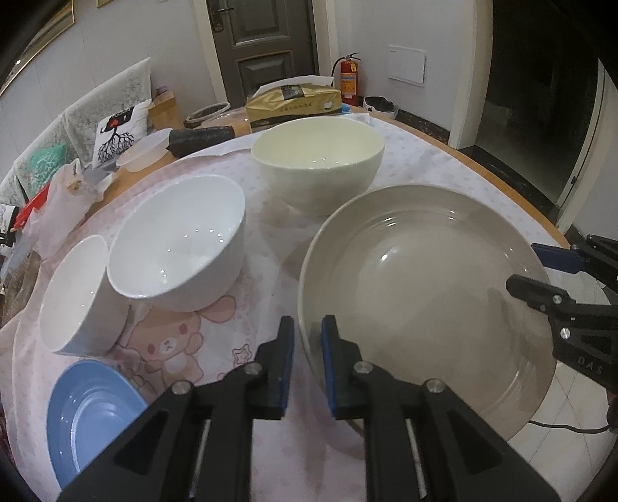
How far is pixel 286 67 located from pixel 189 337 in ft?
7.22

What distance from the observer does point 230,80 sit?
4.546 feet

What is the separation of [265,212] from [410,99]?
5.587 feet

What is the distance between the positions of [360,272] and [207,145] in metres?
0.34

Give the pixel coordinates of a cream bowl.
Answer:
(318,164)

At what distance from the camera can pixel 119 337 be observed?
158mm

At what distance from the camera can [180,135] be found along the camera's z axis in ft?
1.08

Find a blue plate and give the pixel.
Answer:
(91, 411)

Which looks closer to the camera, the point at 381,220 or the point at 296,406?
the point at 296,406

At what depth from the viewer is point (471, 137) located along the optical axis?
1.18 metres

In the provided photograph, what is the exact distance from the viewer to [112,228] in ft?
0.84

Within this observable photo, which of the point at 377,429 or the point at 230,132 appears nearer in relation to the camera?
the point at 377,429

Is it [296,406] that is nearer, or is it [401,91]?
[296,406]

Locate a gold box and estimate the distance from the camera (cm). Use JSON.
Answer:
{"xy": [294, 102], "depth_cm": 31.5}

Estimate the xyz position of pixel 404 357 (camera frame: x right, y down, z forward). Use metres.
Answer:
(0.060, 0.059, 0.130)

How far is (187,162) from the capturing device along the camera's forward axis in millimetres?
311

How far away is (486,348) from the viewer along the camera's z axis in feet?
0.40

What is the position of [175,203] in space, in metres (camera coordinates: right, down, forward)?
(-0.118, -0.051, 0.182)

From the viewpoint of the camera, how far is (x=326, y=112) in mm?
338

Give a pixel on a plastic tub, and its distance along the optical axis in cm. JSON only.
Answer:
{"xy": [145, 155], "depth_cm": 33.8}

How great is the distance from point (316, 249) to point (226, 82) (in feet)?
6.45

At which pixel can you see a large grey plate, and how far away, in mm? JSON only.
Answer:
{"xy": [425, 294], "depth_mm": 153}

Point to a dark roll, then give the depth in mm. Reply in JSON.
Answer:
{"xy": [201, 137], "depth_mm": 334}
